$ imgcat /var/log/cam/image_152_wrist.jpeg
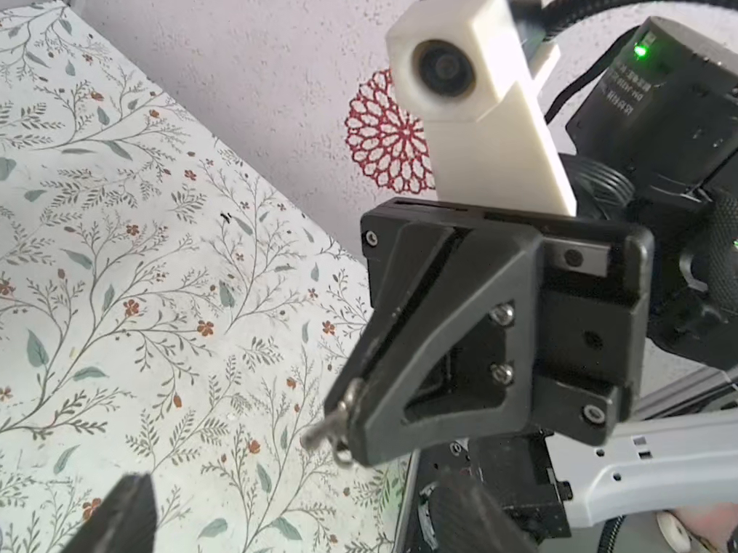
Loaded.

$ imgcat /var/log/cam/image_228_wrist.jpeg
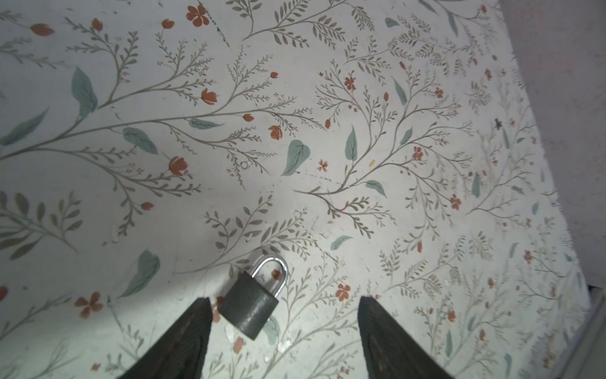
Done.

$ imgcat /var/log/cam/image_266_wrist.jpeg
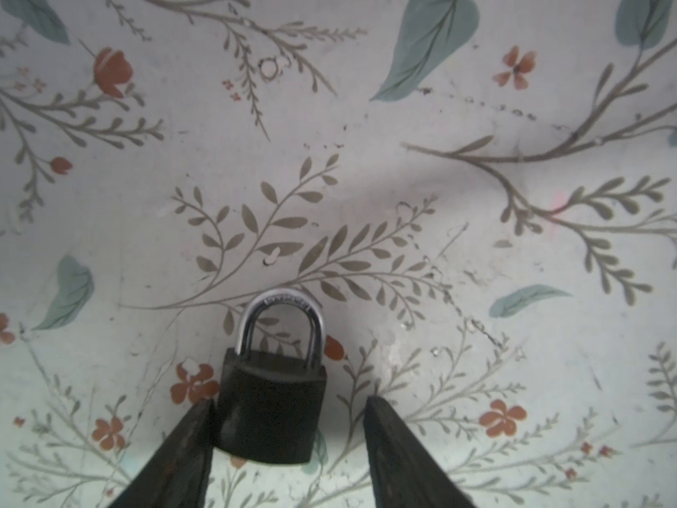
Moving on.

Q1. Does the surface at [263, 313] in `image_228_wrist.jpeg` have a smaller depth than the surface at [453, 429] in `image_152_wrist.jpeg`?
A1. Yes

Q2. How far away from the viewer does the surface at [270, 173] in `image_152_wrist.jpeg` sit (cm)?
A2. 73.4 cm

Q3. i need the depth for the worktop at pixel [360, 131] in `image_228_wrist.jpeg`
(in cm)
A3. 20.9 cm

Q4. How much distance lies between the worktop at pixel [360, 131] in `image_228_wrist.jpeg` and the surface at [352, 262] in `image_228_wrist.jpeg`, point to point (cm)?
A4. 11.7 cm

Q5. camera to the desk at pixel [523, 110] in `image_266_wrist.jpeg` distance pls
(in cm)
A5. 9.2 cm

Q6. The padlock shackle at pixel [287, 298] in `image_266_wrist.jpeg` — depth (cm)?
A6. 8.9 cm

